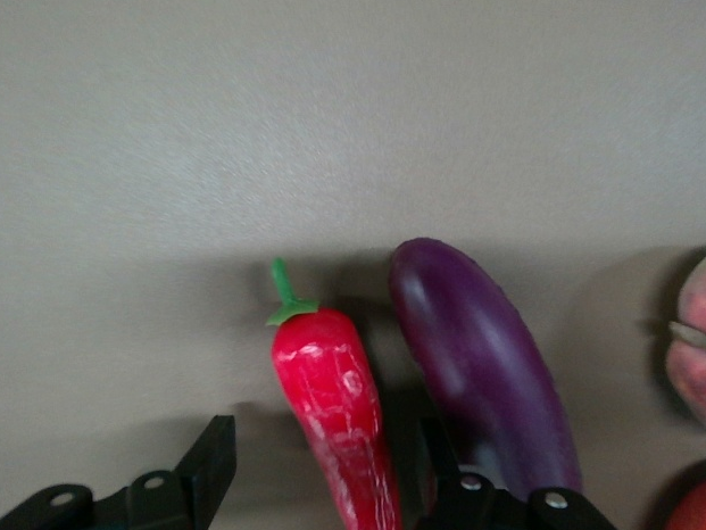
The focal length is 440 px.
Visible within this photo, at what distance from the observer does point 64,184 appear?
15.4cm

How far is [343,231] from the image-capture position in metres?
0.165

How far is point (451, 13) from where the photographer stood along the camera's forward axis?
0.533 ft

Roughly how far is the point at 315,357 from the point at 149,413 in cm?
7.4

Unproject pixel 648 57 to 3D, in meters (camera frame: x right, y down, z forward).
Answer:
(0.115, -0.081, 0.170)

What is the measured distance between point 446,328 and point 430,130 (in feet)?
0.247

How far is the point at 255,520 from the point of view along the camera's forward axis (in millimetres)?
170

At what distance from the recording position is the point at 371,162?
0.164m

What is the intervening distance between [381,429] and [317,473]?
0.043 metres

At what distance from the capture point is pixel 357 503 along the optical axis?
14.1 centimetres

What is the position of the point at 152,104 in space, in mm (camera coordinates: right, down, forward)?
(-71, -57, 155)

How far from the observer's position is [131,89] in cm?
15.4

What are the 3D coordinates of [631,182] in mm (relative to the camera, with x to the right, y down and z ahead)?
(110, -33, 173)

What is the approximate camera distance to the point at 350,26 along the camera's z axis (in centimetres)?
15.9

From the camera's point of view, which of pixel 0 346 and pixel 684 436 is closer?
pixel 0 346

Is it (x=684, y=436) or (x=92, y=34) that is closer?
(x=92, y=34)

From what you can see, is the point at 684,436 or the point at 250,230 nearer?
the point at 250,230

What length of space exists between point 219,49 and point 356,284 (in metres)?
0.097

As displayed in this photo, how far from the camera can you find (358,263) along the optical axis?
0.545 ft

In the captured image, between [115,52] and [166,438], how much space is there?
14.0 cm

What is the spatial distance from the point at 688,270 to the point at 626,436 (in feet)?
0.240
